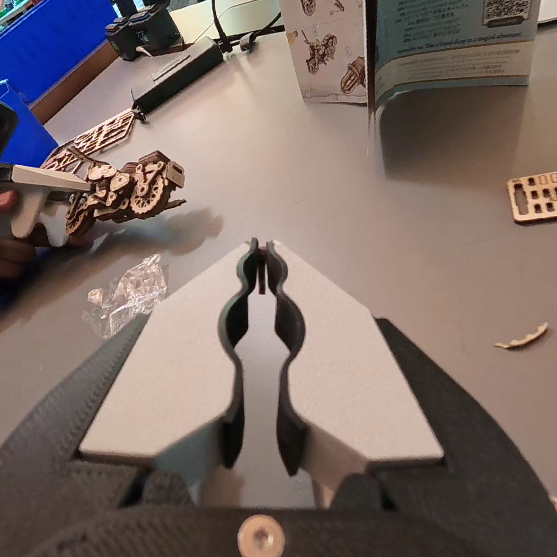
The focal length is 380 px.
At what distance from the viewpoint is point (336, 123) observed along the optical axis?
297 millimetres

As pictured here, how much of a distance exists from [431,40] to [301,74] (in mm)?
106

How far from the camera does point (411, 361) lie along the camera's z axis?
8.4 centimetres

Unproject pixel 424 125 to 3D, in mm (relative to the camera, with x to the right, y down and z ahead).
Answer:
(94, -100, 253)

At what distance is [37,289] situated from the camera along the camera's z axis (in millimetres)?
345

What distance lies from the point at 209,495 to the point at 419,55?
0.966 ft

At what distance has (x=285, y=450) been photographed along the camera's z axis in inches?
3.25

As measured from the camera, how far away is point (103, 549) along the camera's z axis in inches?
1.90

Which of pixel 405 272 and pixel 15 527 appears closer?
pixel 15 527

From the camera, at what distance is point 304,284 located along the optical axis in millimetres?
107

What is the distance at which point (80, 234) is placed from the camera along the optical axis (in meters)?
0.319

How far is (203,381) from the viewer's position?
3.02 inches

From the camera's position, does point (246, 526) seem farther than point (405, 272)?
No

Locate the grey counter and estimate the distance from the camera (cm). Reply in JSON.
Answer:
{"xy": [350, 167], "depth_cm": 25.9}

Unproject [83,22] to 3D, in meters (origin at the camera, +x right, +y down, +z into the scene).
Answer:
(-0.395, -0.514, 0.750)

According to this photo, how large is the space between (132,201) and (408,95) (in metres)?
0.219
